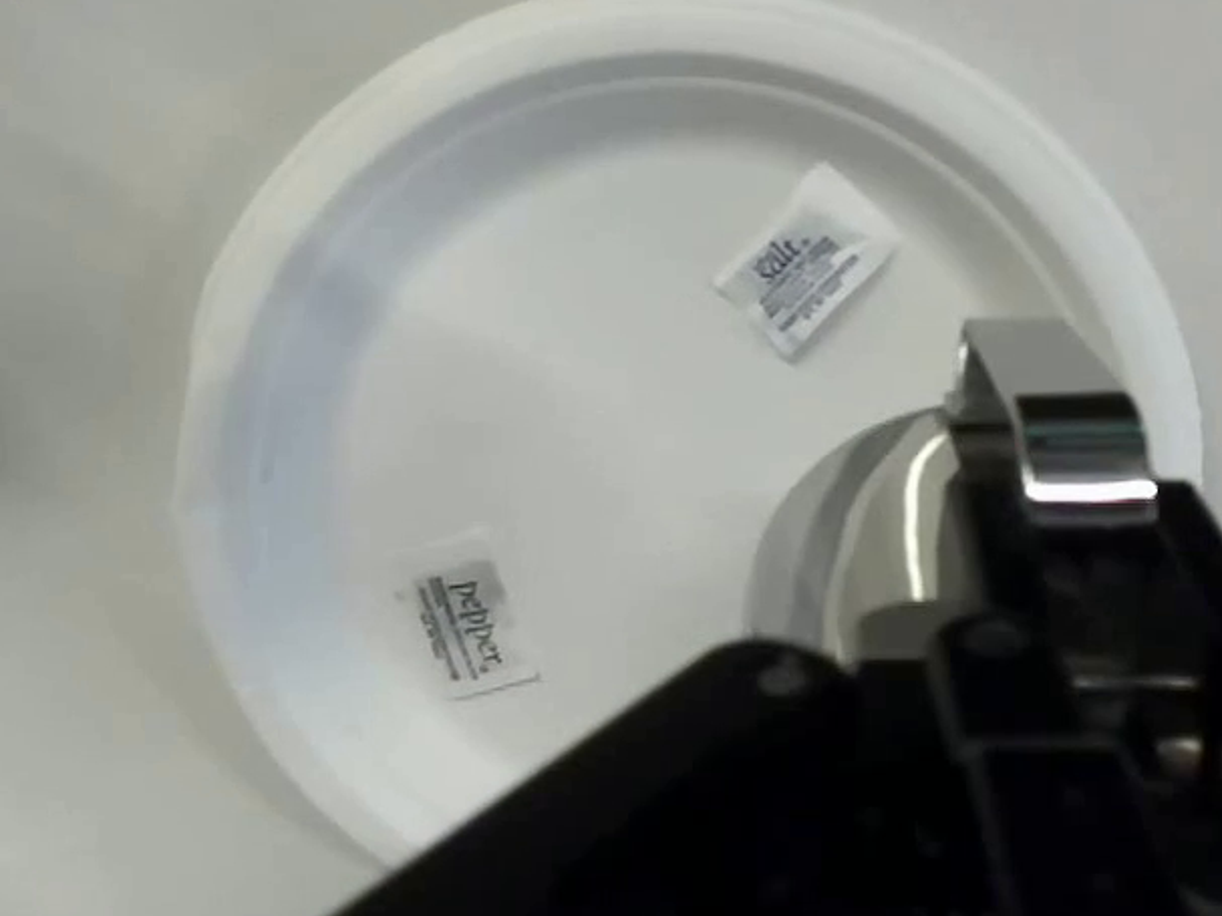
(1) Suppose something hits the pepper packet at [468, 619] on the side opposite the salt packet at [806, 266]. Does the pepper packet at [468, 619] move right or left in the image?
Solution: right
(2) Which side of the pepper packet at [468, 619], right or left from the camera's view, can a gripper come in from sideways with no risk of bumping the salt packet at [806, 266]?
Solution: left
